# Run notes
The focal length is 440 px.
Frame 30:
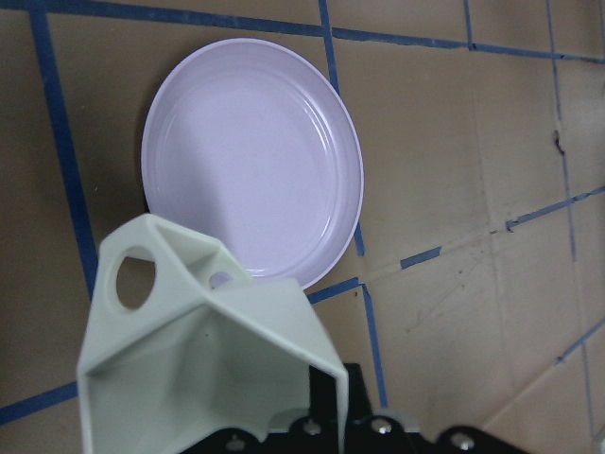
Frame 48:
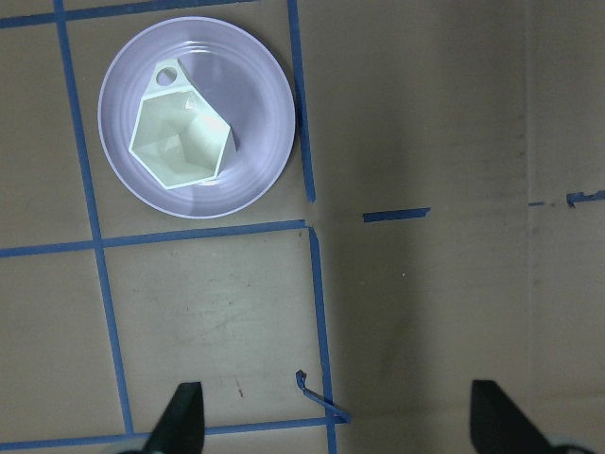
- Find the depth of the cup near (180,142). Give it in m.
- Approximately 0.462 m.
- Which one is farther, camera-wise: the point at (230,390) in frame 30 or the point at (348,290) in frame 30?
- The point at (348,290) in frame 30.
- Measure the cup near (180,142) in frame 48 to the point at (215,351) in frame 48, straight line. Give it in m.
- Roughly 0.239 m in a straight line.
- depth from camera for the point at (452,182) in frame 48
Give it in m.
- 0.476 m or so.
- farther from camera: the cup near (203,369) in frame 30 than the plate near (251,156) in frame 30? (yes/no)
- No.
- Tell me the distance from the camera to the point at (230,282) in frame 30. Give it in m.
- Looks like 0.236 m.
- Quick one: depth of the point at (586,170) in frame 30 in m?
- I'd estimate 0.931 m.
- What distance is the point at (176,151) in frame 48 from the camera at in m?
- Its depth is about 0.463 m.
